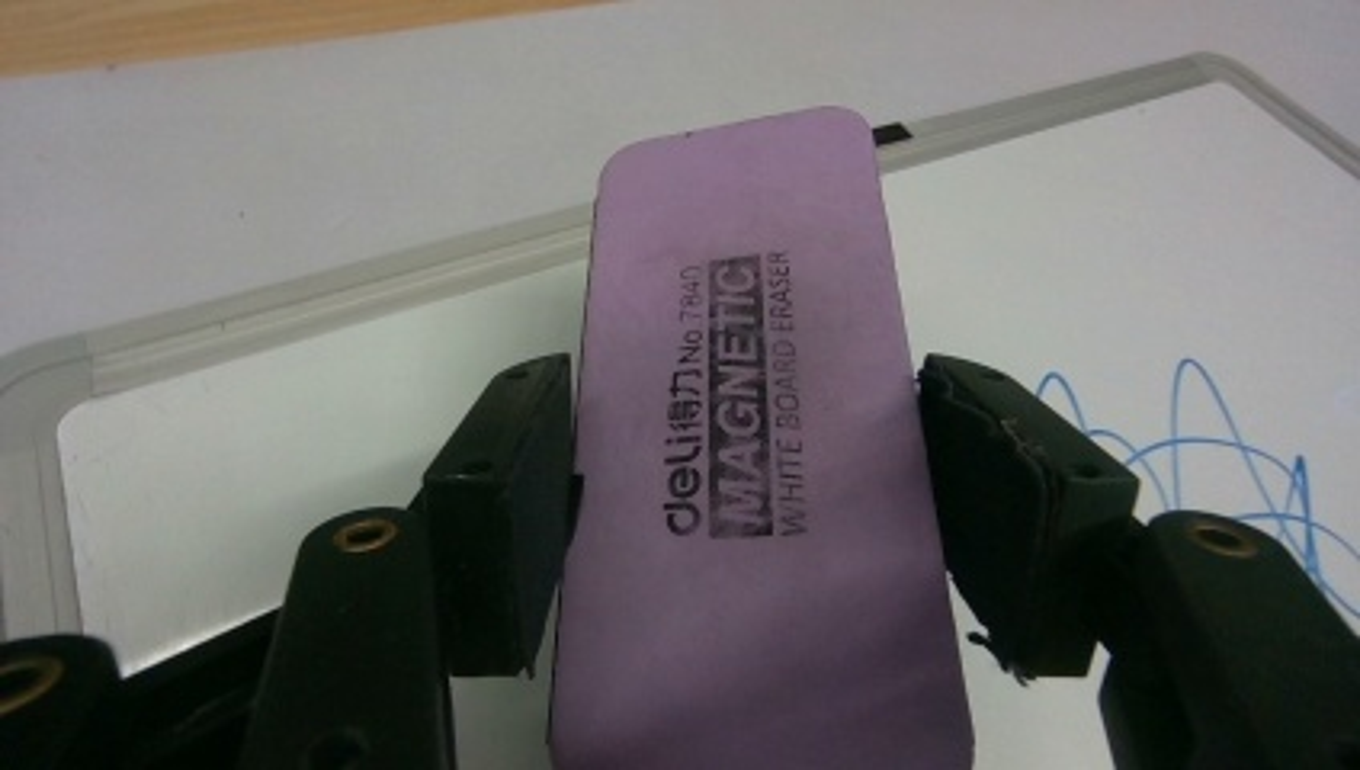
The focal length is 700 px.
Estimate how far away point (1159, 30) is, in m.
0.333
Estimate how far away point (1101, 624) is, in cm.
6.9
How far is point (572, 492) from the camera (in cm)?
9.4
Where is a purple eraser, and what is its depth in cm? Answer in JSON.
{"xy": [758, 649], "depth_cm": 7.7}
